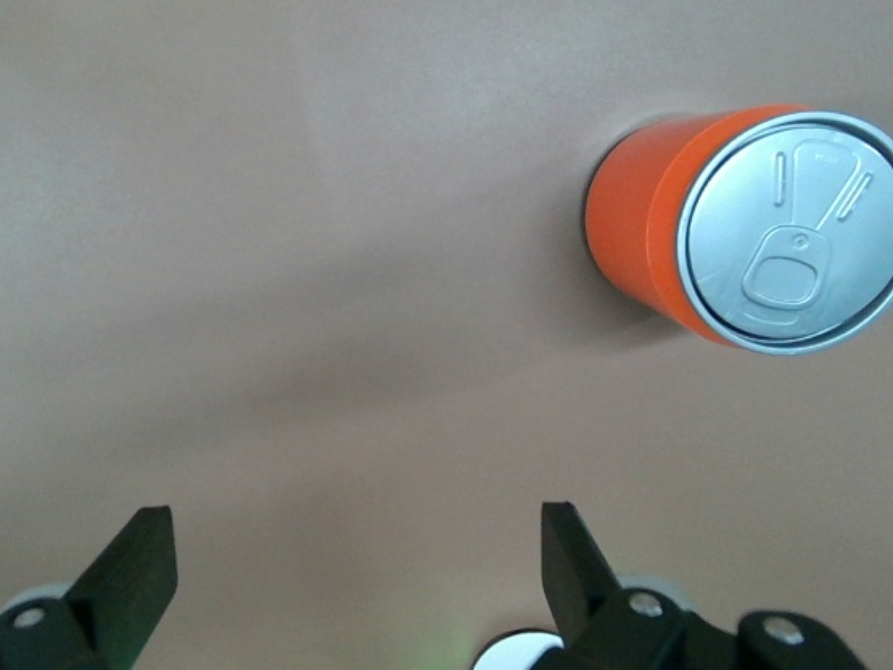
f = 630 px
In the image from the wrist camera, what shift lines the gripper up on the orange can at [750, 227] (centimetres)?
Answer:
Right 24.8 cm, then up 6.9 cm.
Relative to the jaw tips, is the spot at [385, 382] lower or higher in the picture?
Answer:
Higher.
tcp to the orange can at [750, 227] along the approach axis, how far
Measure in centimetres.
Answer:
Approx. 25.8 cm.
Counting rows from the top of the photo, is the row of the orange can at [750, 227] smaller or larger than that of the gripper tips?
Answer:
Smaller.
